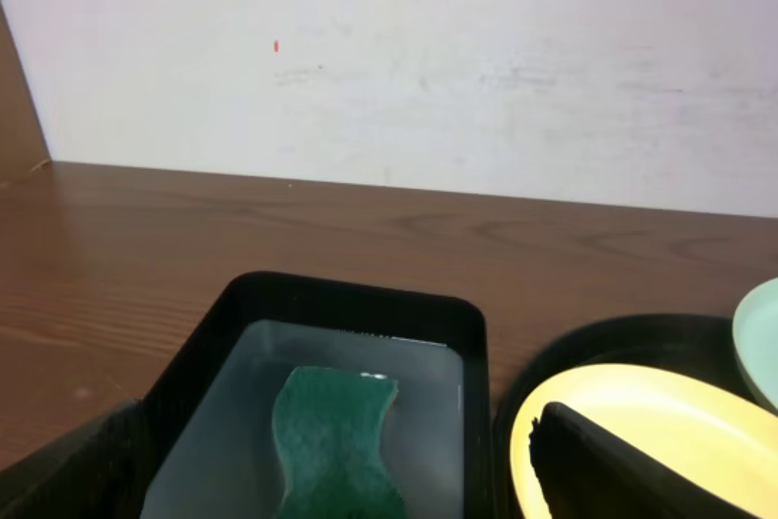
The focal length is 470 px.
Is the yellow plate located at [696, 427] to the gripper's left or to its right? right
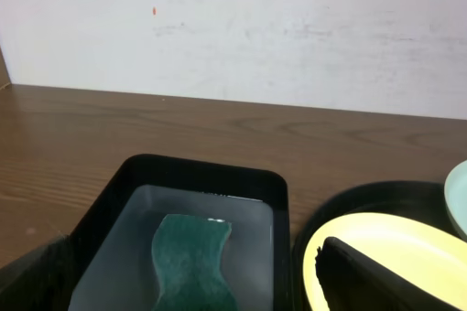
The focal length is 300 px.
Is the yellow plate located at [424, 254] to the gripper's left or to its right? right
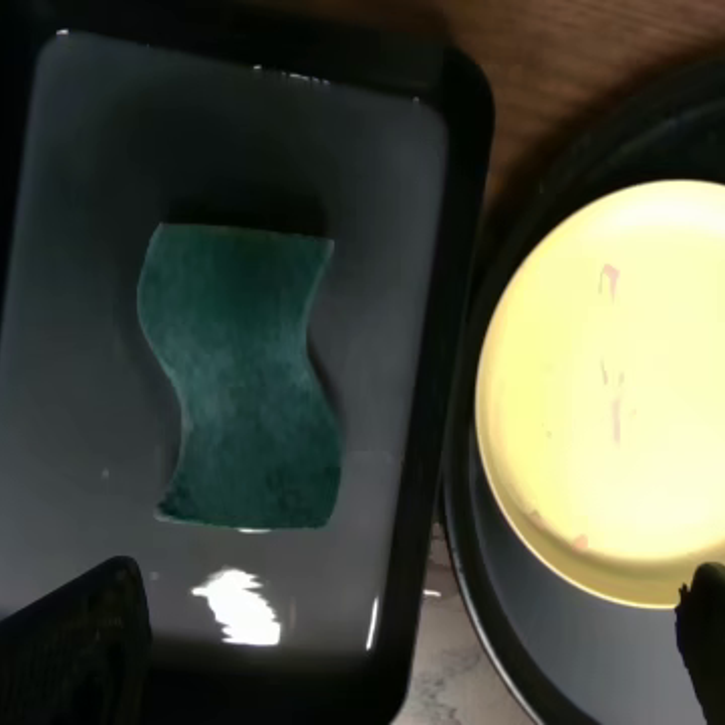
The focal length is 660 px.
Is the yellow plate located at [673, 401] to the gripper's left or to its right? right
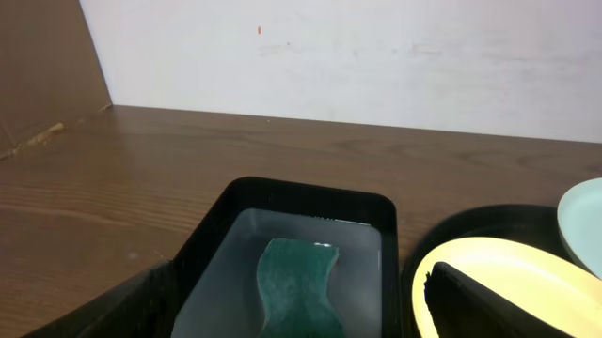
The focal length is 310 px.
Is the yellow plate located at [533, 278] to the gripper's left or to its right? right
